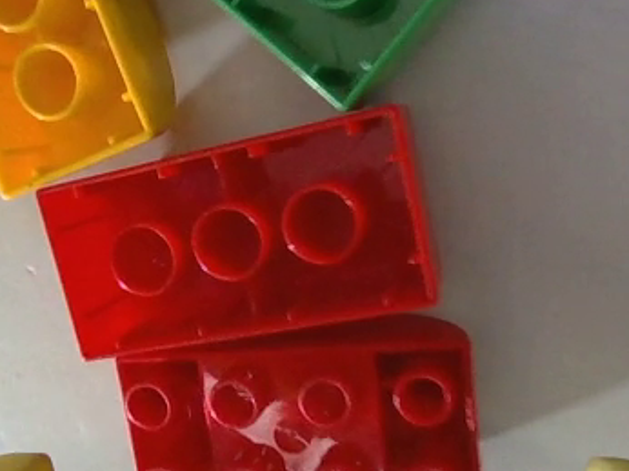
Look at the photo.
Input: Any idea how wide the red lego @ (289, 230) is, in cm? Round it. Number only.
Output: 3
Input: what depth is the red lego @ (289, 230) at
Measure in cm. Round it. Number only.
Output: 11
